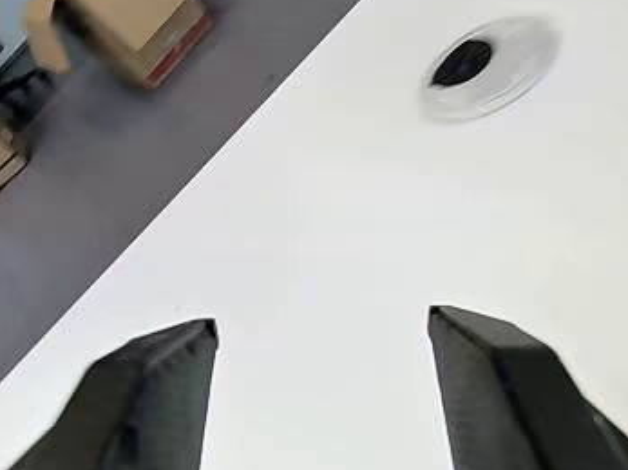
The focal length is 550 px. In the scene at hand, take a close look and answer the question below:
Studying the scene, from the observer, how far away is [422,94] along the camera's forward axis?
358mm

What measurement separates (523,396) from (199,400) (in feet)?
0.166

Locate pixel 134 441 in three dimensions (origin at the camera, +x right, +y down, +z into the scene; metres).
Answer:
(-0.021, 0.024, 0.061)

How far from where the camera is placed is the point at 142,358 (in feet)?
0.235

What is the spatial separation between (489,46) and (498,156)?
9.3 cm

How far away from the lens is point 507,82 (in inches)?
12.71

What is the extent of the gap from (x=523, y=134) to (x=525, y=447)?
0.256 metres

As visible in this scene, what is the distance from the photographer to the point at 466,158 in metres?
0.303

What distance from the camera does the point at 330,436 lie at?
0.232 m

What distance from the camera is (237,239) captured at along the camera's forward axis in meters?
0.365

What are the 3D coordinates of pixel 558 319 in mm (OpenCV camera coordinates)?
(95, 34, 219)

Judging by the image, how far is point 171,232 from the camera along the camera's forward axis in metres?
0.417

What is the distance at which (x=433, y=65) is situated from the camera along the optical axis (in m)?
0.371

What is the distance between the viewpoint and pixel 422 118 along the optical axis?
0.343 meters

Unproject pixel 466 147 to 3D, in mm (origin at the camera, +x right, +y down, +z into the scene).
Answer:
(81, -46, 308)
